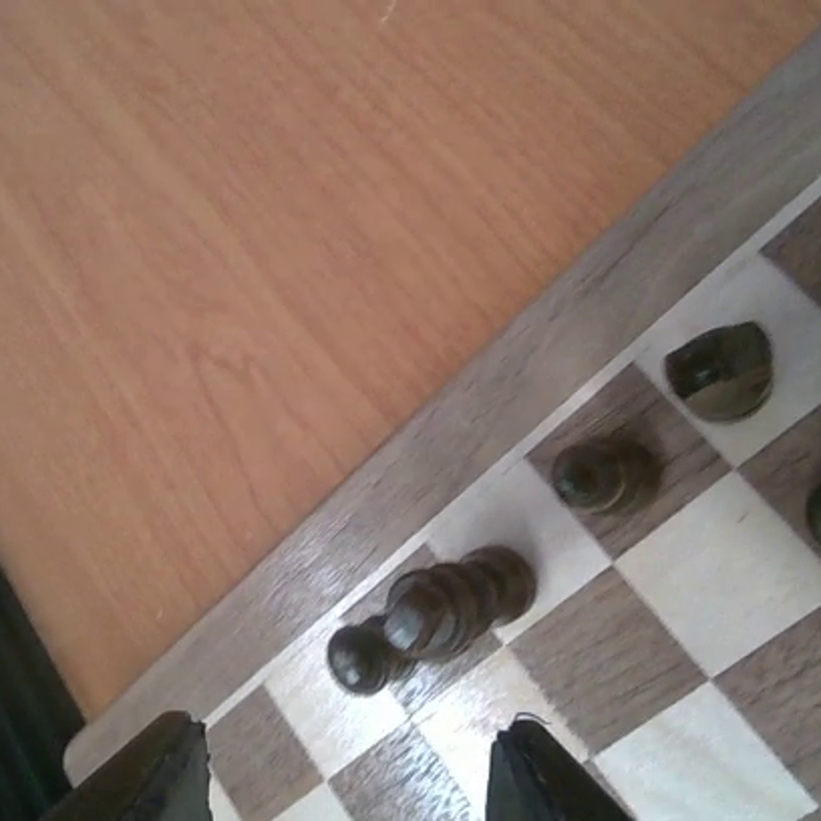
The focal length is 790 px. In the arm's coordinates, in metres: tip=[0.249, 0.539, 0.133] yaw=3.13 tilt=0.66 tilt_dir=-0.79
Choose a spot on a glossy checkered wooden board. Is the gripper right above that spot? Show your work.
Glossy checkered wooden board: pixel (777, 699)
Going straight down, the gripper lands at: (551, 636)
Error right in the picture ≈ 0.044 m
Error up in the picture ≈ -0.008 m
Picture right, in the arm's axes = (cos(yaw), sin(yaw)) = (cos(3.13), sin(3.13)) = (-1.000, 0.012)
Picture up, in the arm's axes = (-sin(yaw), cos(yaw)) = (-0.012, -1.000)
Move = error right × picture right + error up × picture up = 0.044 × (-1.000, 0.012) + (-0.008) × (-0.012, -1.000) = (-0.044, 0.009) m
Target = tip + move = (0.249, 0.539) + (-0.044, 0.009) = (0.205, 0.548) m
Distance to move = √((-0.044)² + 0.009²) = 0.045 m
Lined up (within 0.02 m)? 0.045 ≥ 0.02, so no
